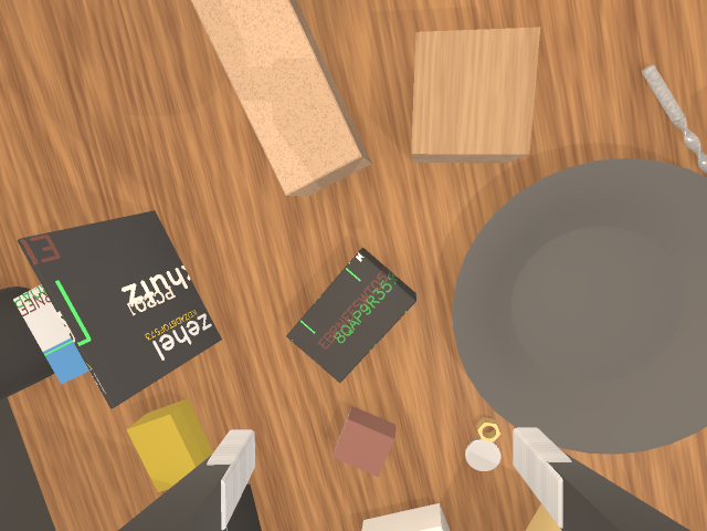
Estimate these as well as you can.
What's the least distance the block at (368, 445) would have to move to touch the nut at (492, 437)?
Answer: ~5 cm.
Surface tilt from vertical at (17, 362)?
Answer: ~0°.
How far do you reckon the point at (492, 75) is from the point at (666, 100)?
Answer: ~11 cm.
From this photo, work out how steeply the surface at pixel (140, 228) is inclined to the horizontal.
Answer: ~71°.
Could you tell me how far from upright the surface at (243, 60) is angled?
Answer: ~90°.
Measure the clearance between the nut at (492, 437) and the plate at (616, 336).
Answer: ~2 cm.
